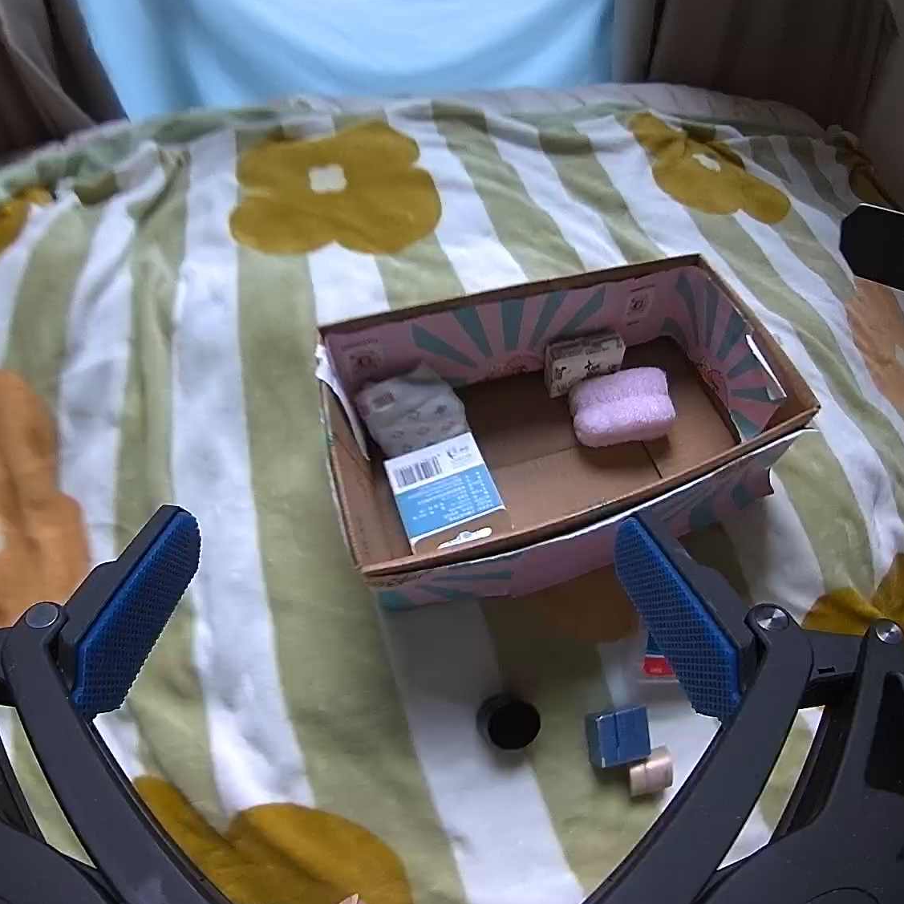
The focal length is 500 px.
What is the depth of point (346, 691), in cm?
28.2
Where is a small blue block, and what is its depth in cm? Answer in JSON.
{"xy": [618, 736], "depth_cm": 23.7}
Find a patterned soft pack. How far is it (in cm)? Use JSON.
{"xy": [413, 411], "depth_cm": 35.1}
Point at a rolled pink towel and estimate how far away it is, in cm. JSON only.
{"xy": [622, 407], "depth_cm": 34.6}
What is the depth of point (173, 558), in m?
0.096
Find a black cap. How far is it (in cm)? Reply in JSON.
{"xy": [509, 720], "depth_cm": 25.8}
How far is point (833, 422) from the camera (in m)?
0.353
